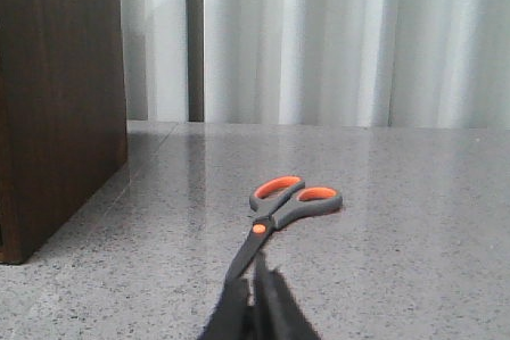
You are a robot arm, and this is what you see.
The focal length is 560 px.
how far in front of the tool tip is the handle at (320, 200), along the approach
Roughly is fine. approx. 345 mm
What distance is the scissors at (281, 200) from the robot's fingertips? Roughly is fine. approx. 371 mm
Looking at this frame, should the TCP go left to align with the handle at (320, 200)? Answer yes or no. no
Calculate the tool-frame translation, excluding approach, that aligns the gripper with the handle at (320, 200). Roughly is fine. 58 mm to the right, then 128 mm down
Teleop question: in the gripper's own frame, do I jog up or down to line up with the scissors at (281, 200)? down
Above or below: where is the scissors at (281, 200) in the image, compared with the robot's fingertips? above
